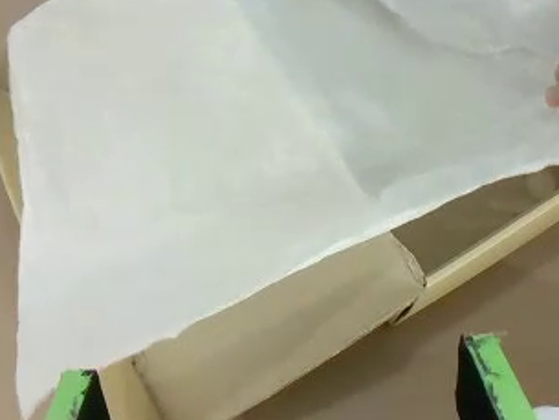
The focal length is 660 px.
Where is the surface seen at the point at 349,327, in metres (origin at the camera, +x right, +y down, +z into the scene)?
(0.038, 0.066, 0.365)

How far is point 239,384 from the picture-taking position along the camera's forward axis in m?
0.45

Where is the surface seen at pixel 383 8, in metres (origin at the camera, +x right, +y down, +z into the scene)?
(0.075, -0.143, 0.456)

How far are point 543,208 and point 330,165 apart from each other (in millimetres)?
132

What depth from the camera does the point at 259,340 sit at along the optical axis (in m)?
0.45

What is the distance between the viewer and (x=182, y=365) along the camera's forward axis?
465 millimetres

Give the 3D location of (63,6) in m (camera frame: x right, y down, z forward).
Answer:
(-0.165, -0.151, 0.469)

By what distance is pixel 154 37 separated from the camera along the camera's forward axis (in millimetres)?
442

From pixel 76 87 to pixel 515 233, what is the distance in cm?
30.4

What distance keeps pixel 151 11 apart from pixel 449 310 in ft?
1.01

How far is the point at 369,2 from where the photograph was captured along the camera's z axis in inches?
18.10

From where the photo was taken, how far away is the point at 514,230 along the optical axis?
0.37m

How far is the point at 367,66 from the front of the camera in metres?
0.44

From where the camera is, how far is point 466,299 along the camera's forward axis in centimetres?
48.3

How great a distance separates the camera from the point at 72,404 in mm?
121
